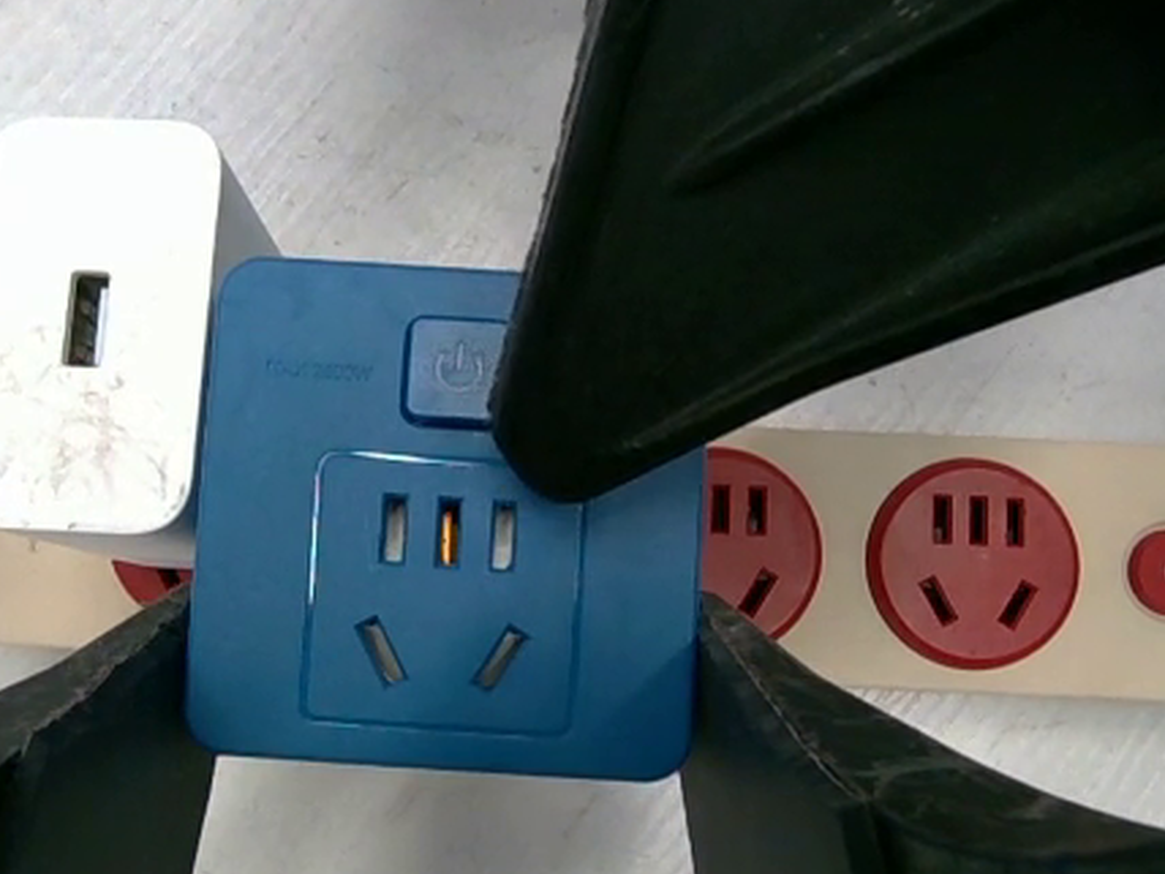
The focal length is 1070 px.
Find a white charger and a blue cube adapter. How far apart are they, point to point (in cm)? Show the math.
White charger: at (110, 224), depth ≈ 13.6 cm
Blue cube adapter: at (401, 608), depth ≈ 12.8 cm
Gap across the image ≈ 6.1 cm
Depth gap = 13.6 - 12.8 = 0.8 cm
Distance = √(gap across the image² + depth gap²) = √(6.1² + 0.8²) = 6.2 cm
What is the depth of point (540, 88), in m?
0.228
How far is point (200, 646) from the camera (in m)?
0.128
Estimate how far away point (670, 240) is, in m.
0.098
